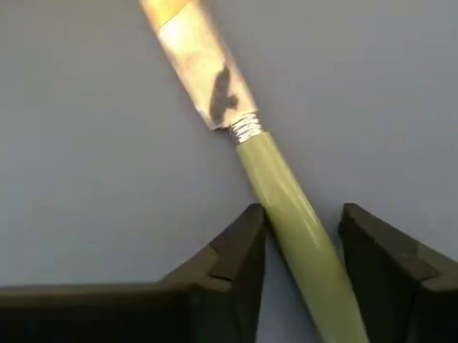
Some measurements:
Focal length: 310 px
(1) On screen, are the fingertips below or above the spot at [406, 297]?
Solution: above
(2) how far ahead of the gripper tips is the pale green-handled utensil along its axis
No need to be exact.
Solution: 2 centimeters
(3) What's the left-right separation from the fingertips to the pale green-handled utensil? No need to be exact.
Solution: 4 centimeters to the left
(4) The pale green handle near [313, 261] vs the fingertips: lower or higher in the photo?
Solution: lower
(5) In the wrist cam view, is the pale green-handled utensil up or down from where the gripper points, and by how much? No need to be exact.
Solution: 7 centimeters up
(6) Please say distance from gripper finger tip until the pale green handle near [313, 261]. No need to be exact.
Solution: 2 centimeters
